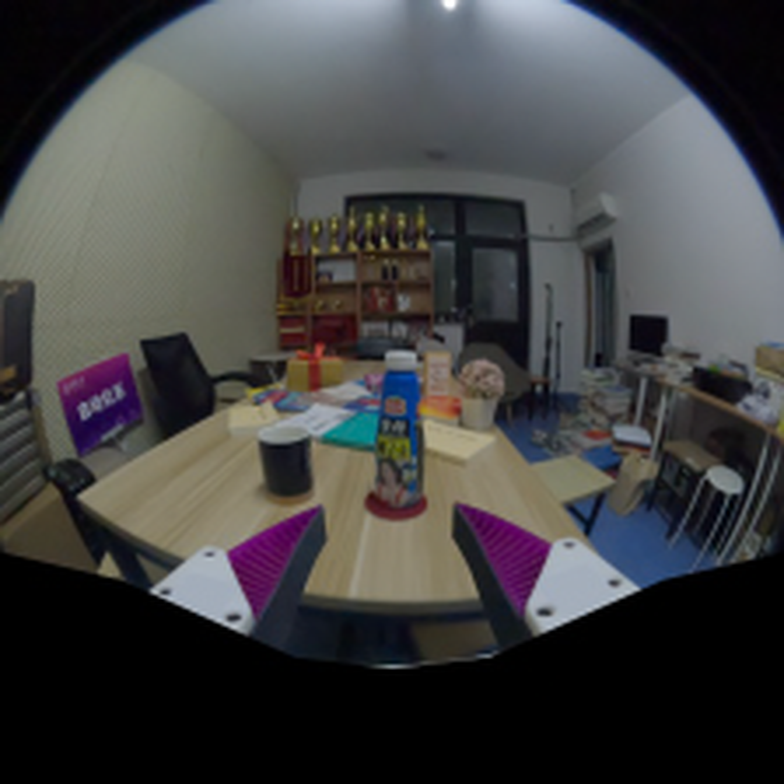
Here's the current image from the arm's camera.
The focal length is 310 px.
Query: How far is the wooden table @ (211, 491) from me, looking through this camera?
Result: 417 mm.
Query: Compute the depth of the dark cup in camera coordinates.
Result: 402 mm.
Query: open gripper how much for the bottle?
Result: 54 mm.
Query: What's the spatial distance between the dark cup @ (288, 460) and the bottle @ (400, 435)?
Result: 161 mm.
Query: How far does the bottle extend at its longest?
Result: 217 mm.
